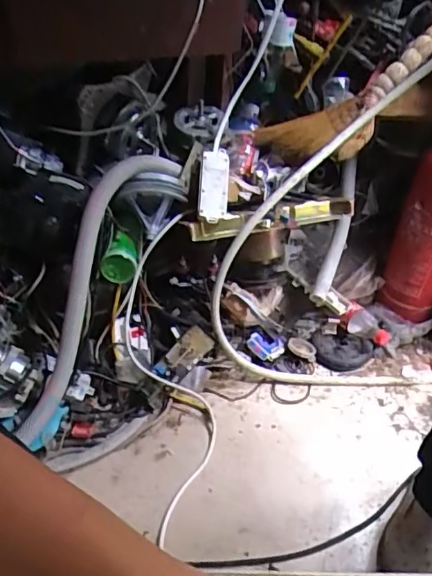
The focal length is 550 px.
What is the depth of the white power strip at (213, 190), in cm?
105.1
